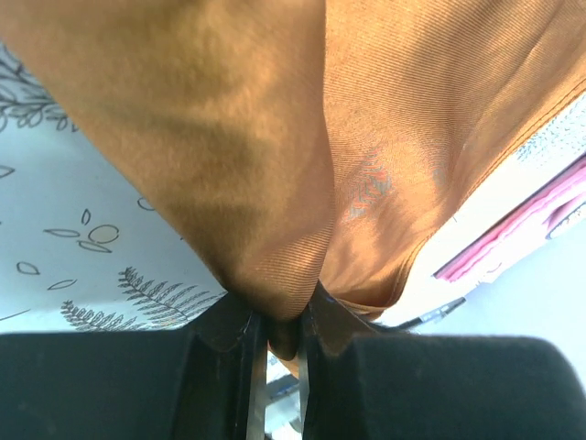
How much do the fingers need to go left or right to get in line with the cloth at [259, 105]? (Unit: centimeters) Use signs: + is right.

-0.4

